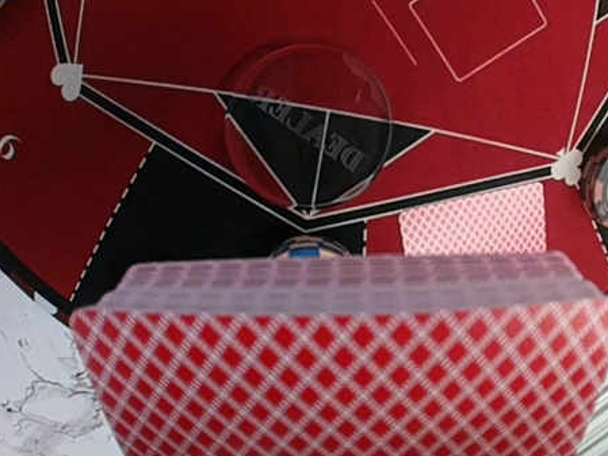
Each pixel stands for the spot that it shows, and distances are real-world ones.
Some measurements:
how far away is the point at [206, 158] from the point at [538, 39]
13.8 cm

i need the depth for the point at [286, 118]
15.9 cm

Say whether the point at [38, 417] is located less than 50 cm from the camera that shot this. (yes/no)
yes

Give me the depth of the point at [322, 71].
15.7 cm

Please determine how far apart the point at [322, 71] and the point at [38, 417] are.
24.8 cm

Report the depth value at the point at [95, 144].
17.0 cm

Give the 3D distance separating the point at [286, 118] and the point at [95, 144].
7.9 cm

